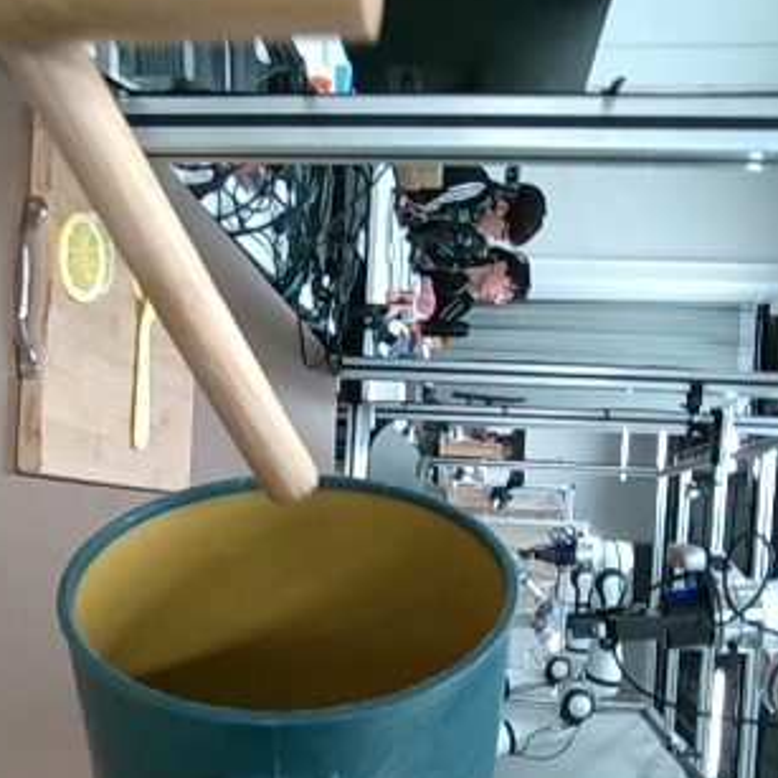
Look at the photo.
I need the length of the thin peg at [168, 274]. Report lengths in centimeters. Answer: 7.7
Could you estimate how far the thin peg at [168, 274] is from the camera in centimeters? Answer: 13.9
